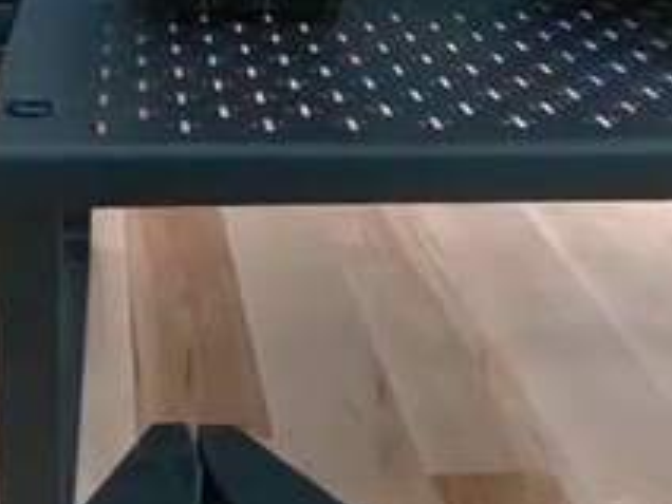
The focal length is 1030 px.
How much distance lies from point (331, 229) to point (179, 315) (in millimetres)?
96

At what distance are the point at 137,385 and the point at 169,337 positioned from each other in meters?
0.031

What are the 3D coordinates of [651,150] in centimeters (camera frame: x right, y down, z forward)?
(5.5, -1.8, 20.4)

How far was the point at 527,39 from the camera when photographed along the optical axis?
0.824ft

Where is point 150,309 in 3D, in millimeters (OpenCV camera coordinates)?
(-70, 21, 383)

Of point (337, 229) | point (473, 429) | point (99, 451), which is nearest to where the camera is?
point (99, 451)

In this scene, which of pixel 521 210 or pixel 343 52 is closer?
pixel 343 52

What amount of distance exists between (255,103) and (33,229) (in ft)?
0.167

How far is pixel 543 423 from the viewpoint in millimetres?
352

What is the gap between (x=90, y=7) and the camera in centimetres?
25.0

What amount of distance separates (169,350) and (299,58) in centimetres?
16.3

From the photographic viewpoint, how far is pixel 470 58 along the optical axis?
0.238 m

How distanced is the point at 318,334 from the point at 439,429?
61mm

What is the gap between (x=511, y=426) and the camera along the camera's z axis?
34.8 centimetres

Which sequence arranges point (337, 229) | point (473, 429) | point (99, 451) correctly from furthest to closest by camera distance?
point (337, 229) → point (473, 429) → point (99, 451)

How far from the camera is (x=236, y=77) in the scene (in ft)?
0.709

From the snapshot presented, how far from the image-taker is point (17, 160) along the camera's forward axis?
0.586 ft

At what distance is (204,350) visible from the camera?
1.196 ft

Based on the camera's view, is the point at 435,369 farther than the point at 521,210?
No

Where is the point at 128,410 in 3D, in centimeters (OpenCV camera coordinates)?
(-6.8, 5.2, 32.9)

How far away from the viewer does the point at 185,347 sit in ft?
1.198

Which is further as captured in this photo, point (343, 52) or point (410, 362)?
point (410, 362)

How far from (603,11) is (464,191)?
96 mm
